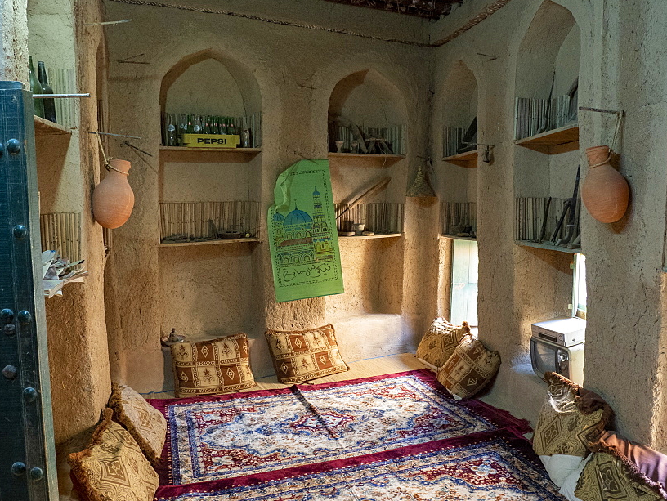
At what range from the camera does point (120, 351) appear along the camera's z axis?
4.95 meters

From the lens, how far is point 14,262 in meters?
1.63

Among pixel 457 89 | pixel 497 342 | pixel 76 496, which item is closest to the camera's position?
pixel 76 496

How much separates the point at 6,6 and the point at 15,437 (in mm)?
1389

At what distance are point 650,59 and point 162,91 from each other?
13.8 feet

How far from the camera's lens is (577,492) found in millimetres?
3165

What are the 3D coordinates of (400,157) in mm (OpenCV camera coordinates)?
(739, -1015, 6114)

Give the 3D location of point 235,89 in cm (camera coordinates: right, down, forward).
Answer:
(-99, -163, 578)

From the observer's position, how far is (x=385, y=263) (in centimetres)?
651

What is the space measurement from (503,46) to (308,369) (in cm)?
340

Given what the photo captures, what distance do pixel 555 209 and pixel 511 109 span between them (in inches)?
36.4

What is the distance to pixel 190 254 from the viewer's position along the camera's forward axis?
5738 millimetres

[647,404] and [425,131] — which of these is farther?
[425,131]

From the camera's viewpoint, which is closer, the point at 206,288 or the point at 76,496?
the point at 76,496

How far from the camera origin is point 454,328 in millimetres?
5680

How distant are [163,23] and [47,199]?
259 cm

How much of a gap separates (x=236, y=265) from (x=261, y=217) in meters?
0.70

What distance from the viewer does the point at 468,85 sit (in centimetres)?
590

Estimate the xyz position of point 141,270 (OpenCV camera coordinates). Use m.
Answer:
(-1.71, 0.19, 5.08)

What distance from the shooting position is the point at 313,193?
563 cm

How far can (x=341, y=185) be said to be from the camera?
248 inches

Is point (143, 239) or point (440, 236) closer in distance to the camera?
point (143, 239)

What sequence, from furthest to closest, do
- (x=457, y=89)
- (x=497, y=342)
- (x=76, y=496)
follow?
(x=457, y=89)
(x=497, y=342)
(x=76, y=496)
